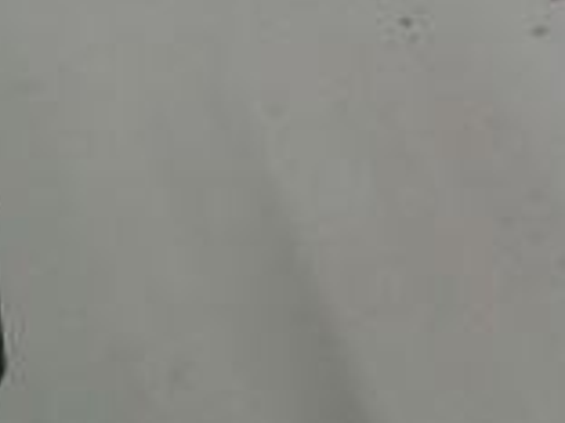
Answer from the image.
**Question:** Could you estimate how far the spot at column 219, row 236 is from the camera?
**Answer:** Approx. 230 millimeters.

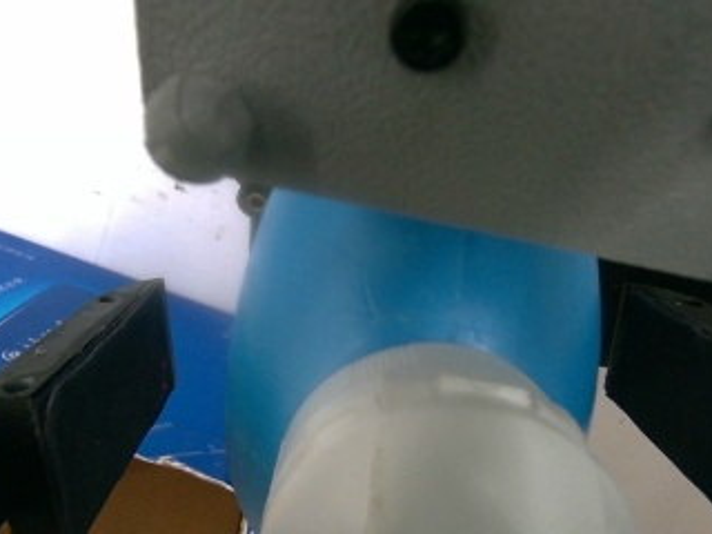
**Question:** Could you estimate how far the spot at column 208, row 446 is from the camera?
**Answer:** Approx. 216 millimeters.

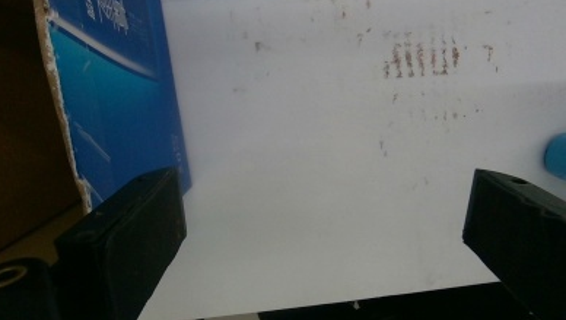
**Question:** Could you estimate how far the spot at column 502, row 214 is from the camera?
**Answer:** Approx. 78 millimeters.

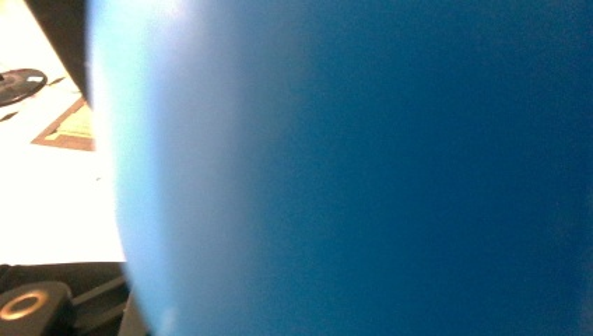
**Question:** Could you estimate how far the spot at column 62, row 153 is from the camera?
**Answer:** Approx. 1428 millimeters.

